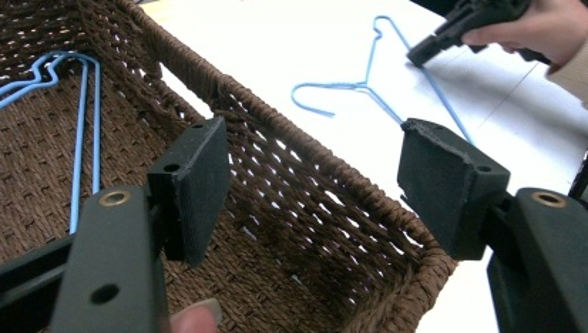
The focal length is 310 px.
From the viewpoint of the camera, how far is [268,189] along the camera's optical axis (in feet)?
0.63

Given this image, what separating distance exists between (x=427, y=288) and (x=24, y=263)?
11.4 centimetres

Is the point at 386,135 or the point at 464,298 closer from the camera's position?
the point at 464,298

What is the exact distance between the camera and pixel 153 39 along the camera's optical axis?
0.21m

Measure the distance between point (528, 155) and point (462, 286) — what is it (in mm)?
206

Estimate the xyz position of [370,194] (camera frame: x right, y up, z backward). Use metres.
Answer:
(0.033, -0.012, -0.135)

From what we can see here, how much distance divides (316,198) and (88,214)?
112 millimetres

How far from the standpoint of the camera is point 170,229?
3.14 inches

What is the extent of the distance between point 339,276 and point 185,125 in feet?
0.50

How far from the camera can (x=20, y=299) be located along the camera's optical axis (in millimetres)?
60

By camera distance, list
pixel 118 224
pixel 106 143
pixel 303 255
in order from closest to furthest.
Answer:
pixel 118 224 < pixel 303 255 < pixel 106 143

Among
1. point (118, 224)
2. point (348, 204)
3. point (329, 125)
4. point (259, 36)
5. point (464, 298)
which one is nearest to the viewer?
point (118, 224)

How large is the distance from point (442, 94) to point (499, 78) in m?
0.12

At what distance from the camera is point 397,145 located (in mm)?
330

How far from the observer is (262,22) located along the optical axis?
0.46 meters

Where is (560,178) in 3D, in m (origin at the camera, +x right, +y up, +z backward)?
(0.289, -0.013, -0.333)

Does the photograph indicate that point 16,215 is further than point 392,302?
Yes

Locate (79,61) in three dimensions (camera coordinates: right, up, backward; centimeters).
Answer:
(-22.9, 11.1, -32.6)

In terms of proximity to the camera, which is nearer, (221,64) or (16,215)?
(16,215)

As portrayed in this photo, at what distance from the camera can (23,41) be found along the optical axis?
288mm

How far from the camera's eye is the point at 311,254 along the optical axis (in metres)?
0.19

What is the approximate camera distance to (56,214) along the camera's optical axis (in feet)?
0.74
